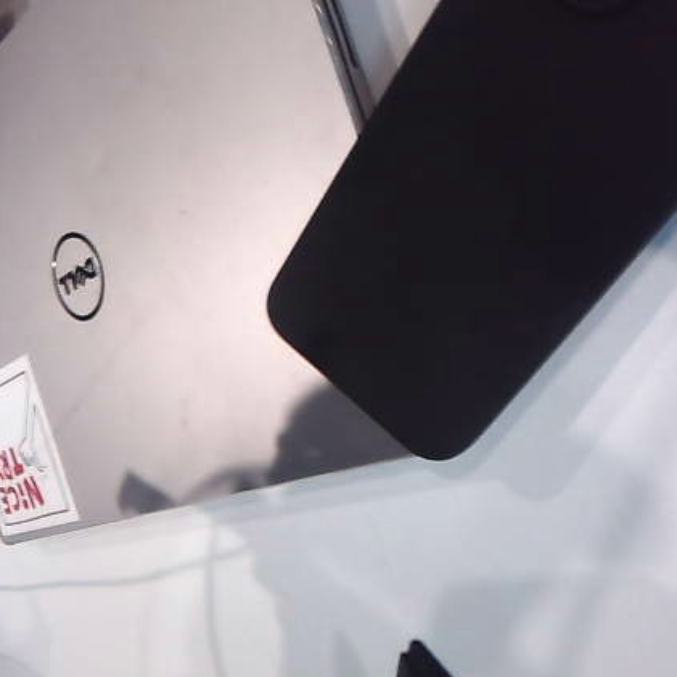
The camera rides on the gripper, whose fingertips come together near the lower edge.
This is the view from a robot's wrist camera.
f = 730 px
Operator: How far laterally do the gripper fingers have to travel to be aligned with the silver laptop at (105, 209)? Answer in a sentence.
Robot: Seen from the wrist camera, the silver laptop at (105, 209) is offset from the fingertips by 5.9 cm to the left.
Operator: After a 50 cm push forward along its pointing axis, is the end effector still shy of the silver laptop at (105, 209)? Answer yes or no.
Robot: no
